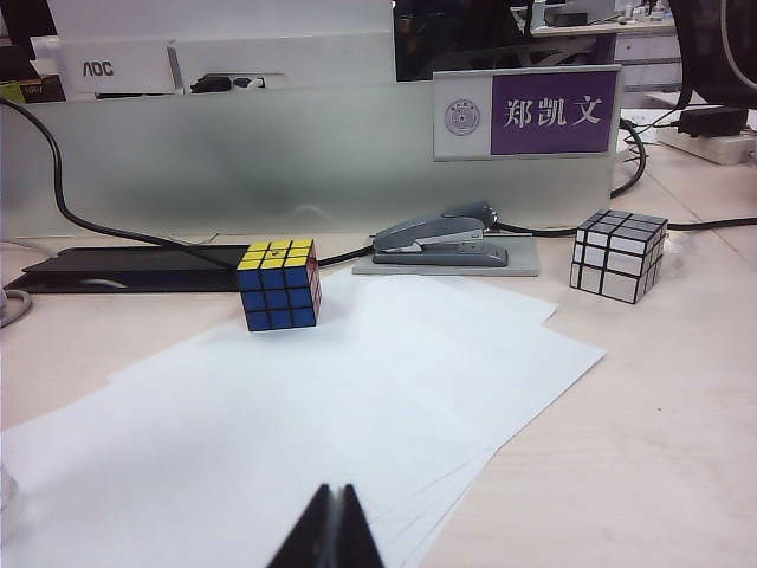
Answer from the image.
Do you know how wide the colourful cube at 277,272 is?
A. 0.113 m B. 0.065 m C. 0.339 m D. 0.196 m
B
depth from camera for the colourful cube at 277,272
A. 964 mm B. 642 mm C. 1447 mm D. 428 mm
D
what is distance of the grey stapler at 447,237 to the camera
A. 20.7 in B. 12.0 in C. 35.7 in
A
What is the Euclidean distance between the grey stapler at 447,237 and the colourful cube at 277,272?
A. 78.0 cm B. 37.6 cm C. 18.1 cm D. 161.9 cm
C
